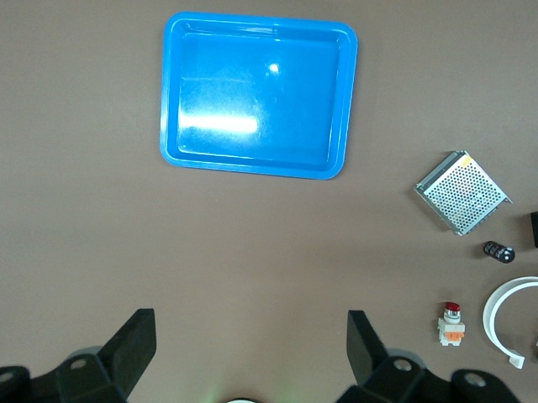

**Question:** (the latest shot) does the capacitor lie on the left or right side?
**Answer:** Right

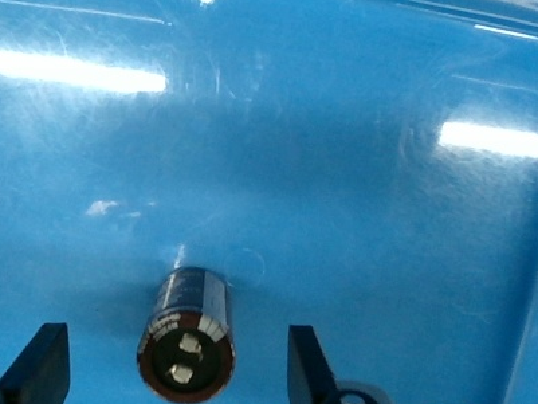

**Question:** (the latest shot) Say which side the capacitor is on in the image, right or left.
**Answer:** Left

